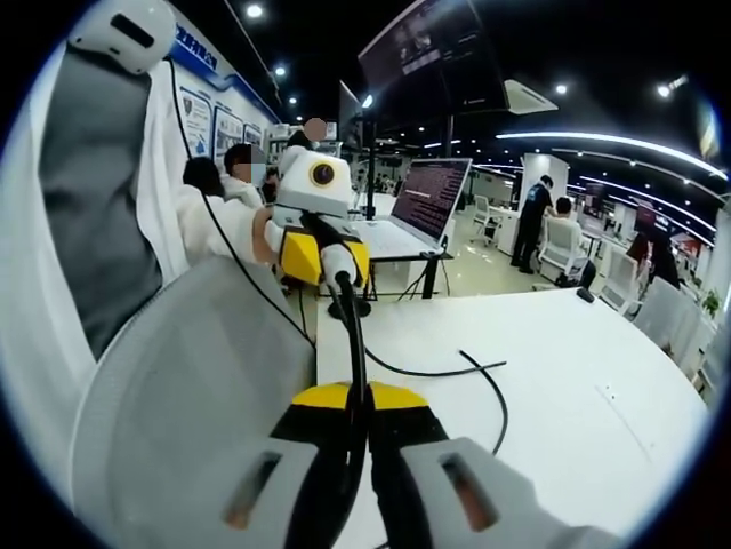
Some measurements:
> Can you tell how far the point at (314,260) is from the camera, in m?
0.160 m
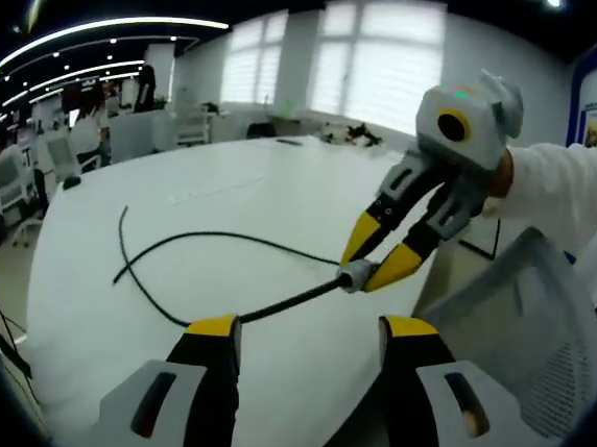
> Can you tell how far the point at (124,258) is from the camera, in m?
0.325 m
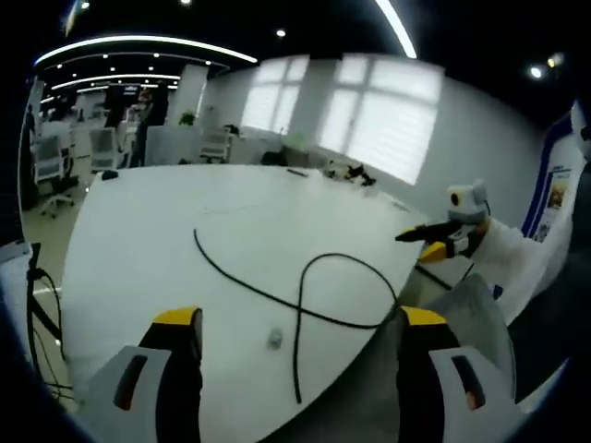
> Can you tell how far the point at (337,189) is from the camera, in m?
1.376 m
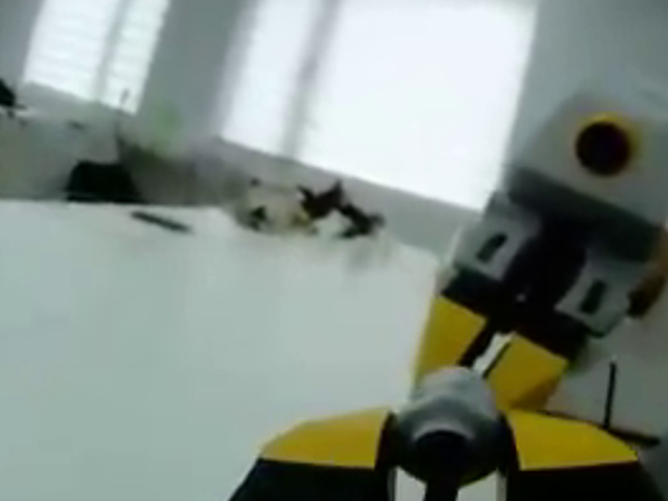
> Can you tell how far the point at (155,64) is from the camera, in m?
2.960 m
